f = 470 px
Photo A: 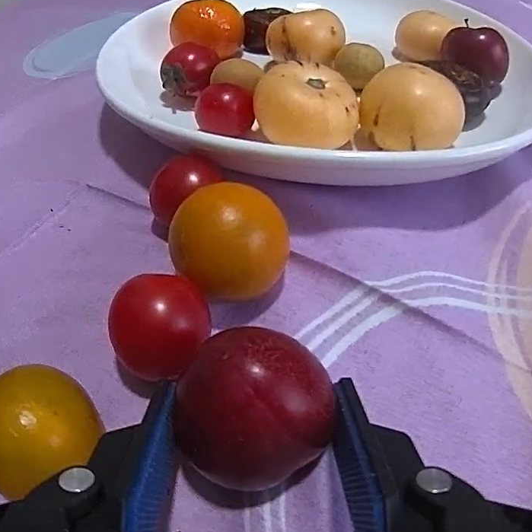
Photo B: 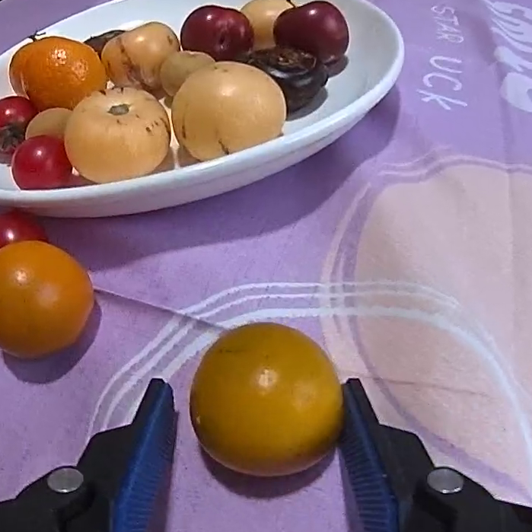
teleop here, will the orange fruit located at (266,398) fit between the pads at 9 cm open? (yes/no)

yes

